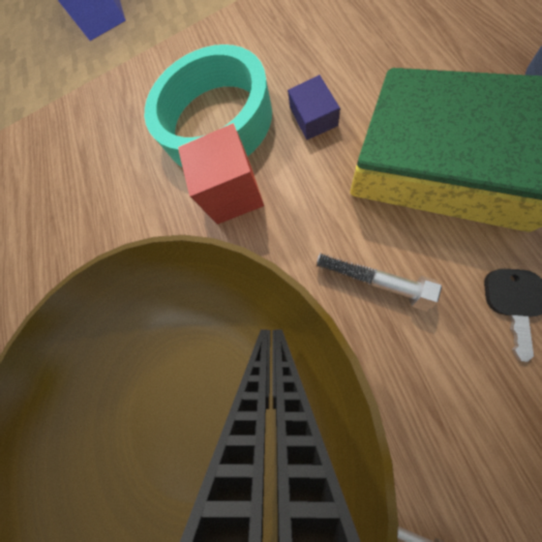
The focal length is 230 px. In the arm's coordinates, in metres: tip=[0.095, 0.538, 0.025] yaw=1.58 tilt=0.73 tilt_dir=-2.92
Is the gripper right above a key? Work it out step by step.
Key: at (516, 303)
Going straight down, the gripper lands at: (275, 334)
Gap right in the picture: about 0.123 m
Gap up in the picture: about 0.017 m
Picture right, in the arm's axes = (cos(yaw), sin(yaw)) = (cos(1.58), sin(1.58)) = (-0.009, 1.000)
Picture up, in the arm's axes = (-sin(yaw), cos(yaw)) = (-1.000, -0.009)
Move = gap right * picture right + gap up * picture up = 0.123 * (-0.009, 1.000) + 0.017 * (-1.000, -0.009) = (-0.018, 0.123) m
Goal = tip + move = (0.095, 0.538) + (-0.018, 0.123) = (0.077, 0.661) m
Distance to move = sqrt((-0.018)^2 + 0.123^2) = 0.124 m
Lined up (within 0.02 m)? 0.124 >= 0.02, so no
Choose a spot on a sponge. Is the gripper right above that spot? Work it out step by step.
Sponge: at (457, 146)
Going straight down, the gripper lands at: (275, 334)
Gap right in the picture: about 0.093 m
Gap up in the picture: about 0.090 m
Picture right, in the arm's axes = (cos(yaw), sin(yaw)) = (cos(1.58), sin(1.58)) = (-0.009, 1.000)
Picture up, in the arm's axes = (-sin(yaw), cos(yaw)) = (-1.000, -0.009)
Move = gap right * picture right + gap up * picture up = 0.093 * (-0.009, 1.000) + 0.090 * (-1.000, -0.009) = (-0.091, 0.092) m
Goal = tip + move = (0.095, 0.538) + (-0.091, 0.092) = (0.004, 0.630) m
Distance to move = sqrt((-0.091)^2 + 0.092^2) = 0.129 m
Lined up (within 0.02 m)? 0.129 >= 0.02, so no
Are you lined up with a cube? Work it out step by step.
Cube: at (220, 175)
Going straight down, the gripper lands at: (275, 334)
Gap right in the picture: about -0.028 m
Gap up in the picture: about 0.088 m
Picture right, in the arm's axes = (cos(yaw), sin(yaw)) = (cos(1.58), sin(1.58)) = (-0.009, 1.000)
Picture up, in the arm's axes = (-sin(yaw), cos(yaw)) = (-1.000, -0.009)
Move = gap right * picture right + gap up * picture up = -0.028 * (-0.009, 1.000) + 0.088 * (-1.000, -0.009) = (-0.088, -0.029) m
Goal = tip + move = (0.095, 0.538) + (-0.088, -0.029) = (0.007, 0.509) m
Distance to move = sqrt((-0.088)^2 + (-0.029)^2) = 0.093 m
Lined up (within 0.02 m)? 0.093 >= 0.02, so no
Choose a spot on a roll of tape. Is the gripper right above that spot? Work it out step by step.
Roll of tape: at (202, 79)
Going straight down, the gripper lands at: (275, 334)
Gap right in the picture: about -0.063 m
Gap up in the picture: about 0.208 m
Picture right, in the arm's axes = (cos(yaw), sin(yaw)) = (cos(1.58), sin(1.58)) = (-0.009, 1.000)
Picture up, in the arm's axes = (-sin(yaw), cos(yaw)) = (-1.000, -0.009)
Move = gap right * picture right + gap up * picture up = -0.063 * (-0.009, 1.000) + 0.208 * (-1.000, -0.009) = (-0.207, -0.065) m
Goal = tip + move = (0.095, 0.538) + (-0.207, -0.065) = (-0.112, 0.473) m
Distance to move = sqrt((-0.207)^2 + (-0.065)^2) = 0.217 m
Lined up (within 0.02 m)? 0.217 >= 0.02, so no
